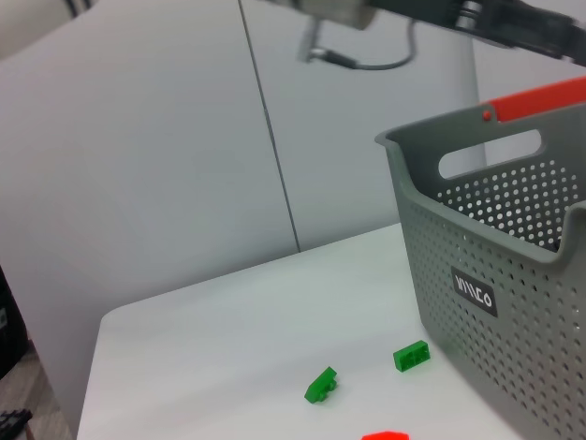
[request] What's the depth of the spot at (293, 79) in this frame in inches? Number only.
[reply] 31.4
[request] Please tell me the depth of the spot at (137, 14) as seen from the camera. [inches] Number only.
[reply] 29.0
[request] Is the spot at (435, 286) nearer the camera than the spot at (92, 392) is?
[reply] yes
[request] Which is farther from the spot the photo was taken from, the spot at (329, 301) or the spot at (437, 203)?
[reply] spot at (329, 301)
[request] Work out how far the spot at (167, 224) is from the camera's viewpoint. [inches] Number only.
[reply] 32.4
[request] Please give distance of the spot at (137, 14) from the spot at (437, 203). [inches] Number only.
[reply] 20.0
